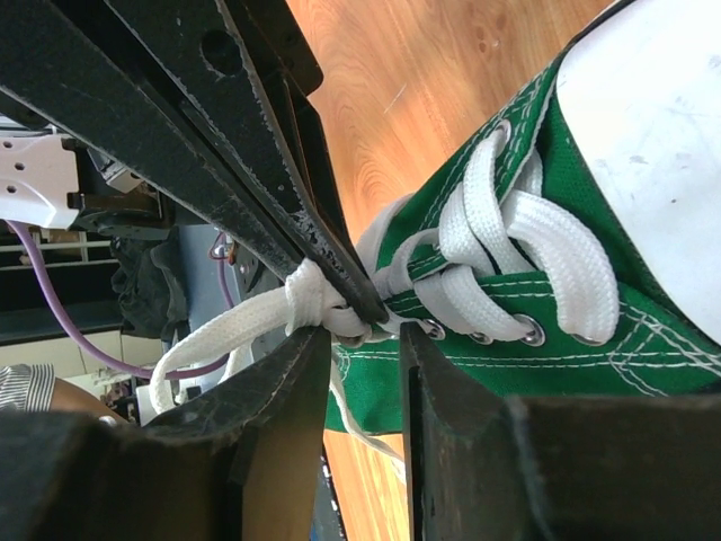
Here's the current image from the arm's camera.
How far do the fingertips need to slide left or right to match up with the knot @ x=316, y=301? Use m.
left 0.011
